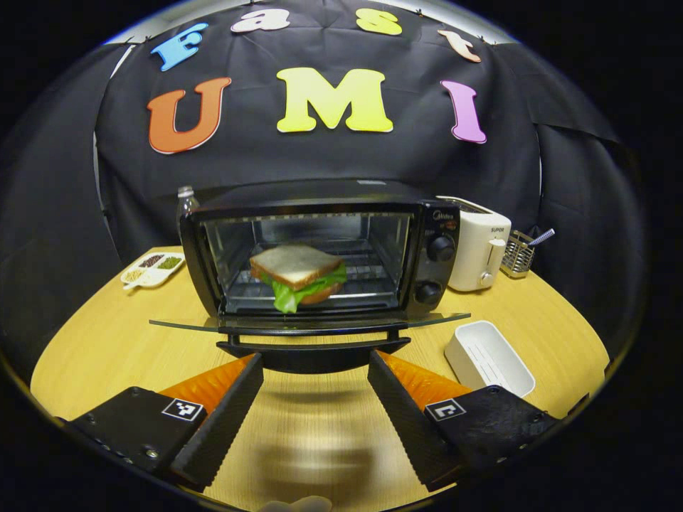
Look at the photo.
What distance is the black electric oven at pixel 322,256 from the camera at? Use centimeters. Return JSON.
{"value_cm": 31.6}
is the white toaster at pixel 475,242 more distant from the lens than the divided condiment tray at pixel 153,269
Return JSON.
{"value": false}
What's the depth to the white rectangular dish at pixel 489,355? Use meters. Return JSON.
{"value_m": 0.218}
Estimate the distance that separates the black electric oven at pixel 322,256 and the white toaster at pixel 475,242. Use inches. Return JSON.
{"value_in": 9.6}
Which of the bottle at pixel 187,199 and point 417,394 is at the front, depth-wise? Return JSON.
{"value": "point 417,394"}
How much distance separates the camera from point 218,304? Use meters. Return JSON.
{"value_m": 0.276}
